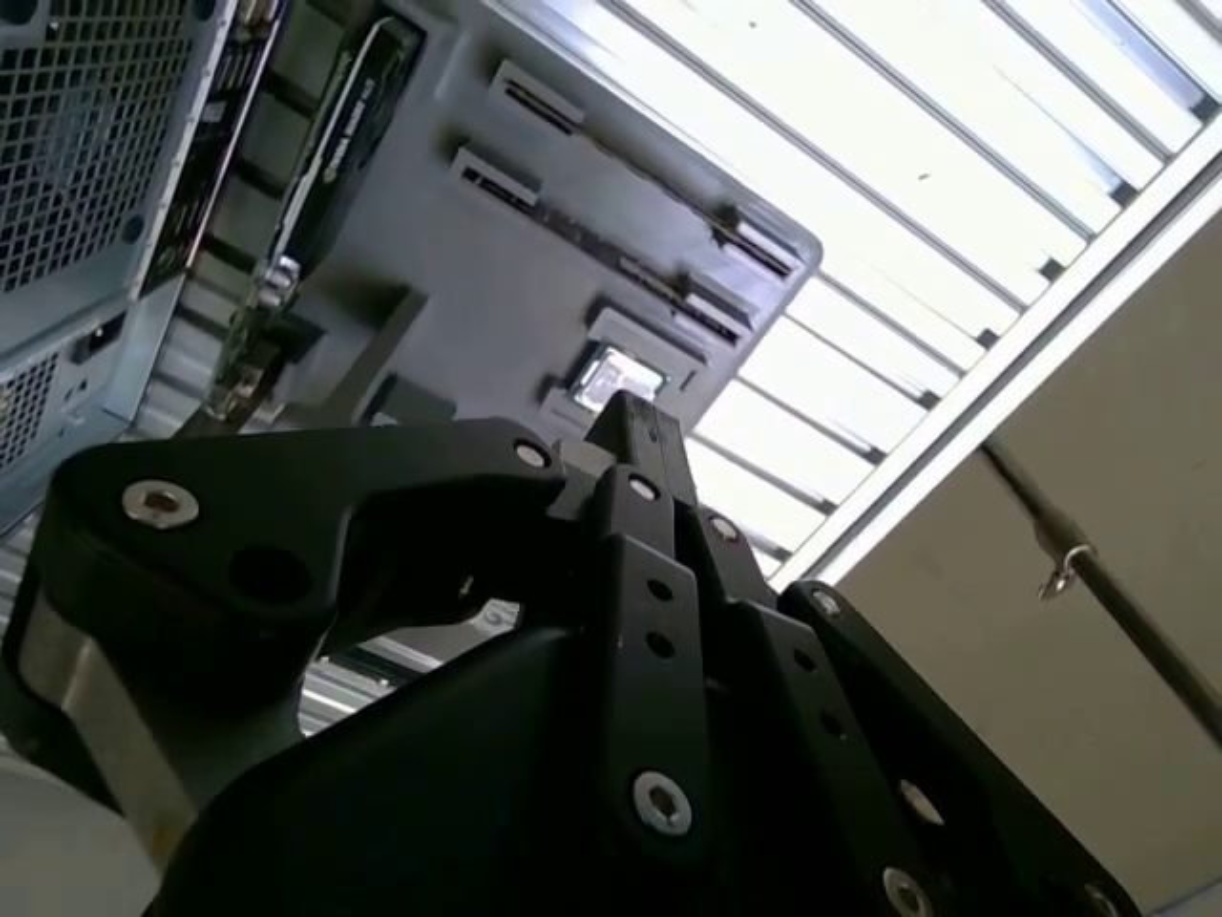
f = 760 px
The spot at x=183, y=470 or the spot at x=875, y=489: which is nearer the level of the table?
It's the spot at x=875, y=489.

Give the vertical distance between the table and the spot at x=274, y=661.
Its height is 0.289 m.

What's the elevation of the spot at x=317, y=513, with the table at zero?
Its height is 0.272 m.

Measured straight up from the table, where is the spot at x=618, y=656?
It's 0.282 m up.

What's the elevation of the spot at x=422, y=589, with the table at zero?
Its height is 0.258 m.

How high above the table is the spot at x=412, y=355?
Its height is 0.000 m.

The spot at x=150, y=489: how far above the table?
Its height is 0.277 m.

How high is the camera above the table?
It's 0.337 m up.

